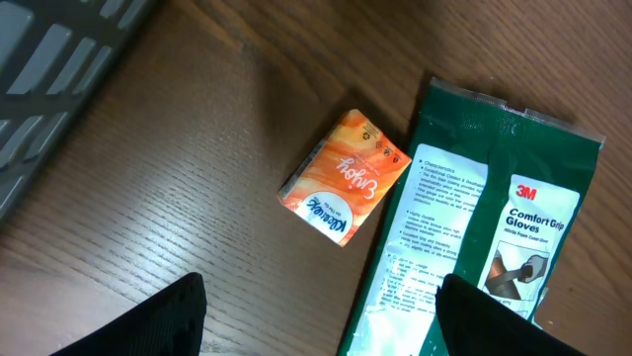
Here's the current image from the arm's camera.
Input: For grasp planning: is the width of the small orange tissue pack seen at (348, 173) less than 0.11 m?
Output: Yes.
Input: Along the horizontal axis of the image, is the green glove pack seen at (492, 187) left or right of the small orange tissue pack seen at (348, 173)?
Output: Right.
